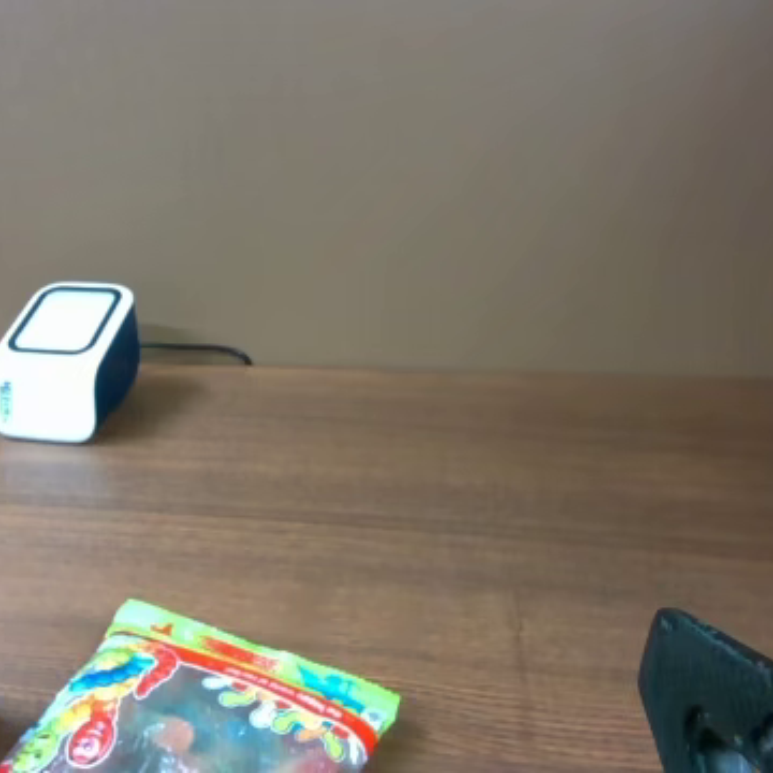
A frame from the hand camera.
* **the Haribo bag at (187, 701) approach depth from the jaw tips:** 0.118 m
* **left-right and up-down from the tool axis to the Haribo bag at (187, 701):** 0.046 m left, 0.148 m down
